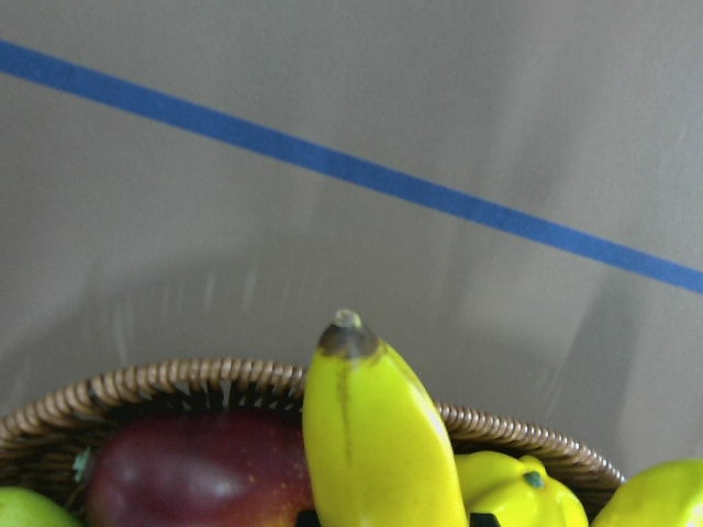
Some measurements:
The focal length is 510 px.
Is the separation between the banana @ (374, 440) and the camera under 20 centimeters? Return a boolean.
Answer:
true
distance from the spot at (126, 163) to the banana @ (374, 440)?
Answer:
approximately 13.7 centimeters
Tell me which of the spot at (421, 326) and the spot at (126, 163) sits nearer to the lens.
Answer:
the spot at (126, 163)
